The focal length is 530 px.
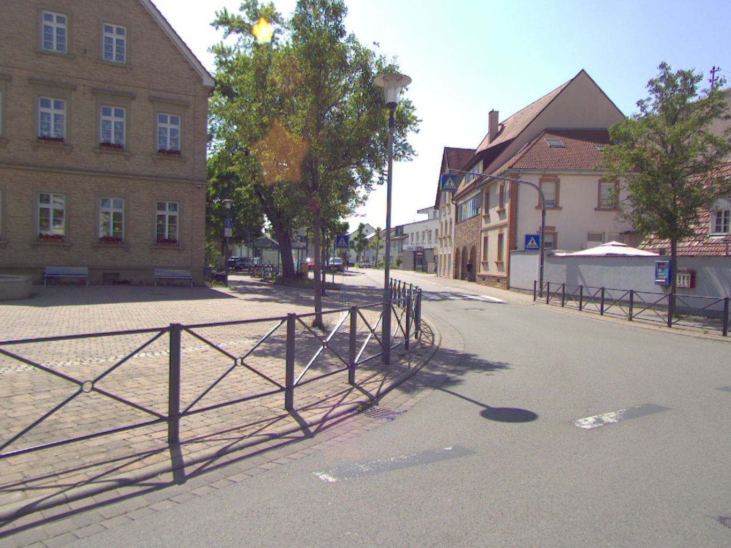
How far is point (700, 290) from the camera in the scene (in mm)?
18435

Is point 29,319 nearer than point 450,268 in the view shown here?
Yes

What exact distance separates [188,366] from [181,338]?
2.35 metres

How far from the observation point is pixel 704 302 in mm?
18300

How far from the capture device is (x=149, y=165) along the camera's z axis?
2462cm

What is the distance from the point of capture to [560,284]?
84.8 ft

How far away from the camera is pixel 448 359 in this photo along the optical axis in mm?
9339

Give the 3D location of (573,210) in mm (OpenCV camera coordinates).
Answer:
(12726, -3718, 33459)

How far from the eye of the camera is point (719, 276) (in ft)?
57.6

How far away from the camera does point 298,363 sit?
7.89m

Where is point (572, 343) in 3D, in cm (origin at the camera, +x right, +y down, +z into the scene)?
(421, 136, 1113)

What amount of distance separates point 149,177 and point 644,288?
71.6ft

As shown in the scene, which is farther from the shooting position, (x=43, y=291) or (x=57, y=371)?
(x=43, y=291)

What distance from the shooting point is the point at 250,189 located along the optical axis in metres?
32.5

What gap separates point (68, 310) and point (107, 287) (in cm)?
775

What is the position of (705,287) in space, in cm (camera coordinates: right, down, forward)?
(1119, 45, 1829)

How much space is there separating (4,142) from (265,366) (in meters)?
21.0

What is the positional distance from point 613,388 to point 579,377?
0.72 m

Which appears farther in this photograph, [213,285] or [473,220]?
[473,220]

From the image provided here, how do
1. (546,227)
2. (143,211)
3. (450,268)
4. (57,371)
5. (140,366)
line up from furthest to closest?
(450,268) > (546,227) > (143,211) > (140,366) > (57,371)

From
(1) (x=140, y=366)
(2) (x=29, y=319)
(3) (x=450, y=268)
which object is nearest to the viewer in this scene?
(1) (x=140, y=366)

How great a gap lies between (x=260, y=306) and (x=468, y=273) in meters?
31.1

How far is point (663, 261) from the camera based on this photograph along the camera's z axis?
1968cm
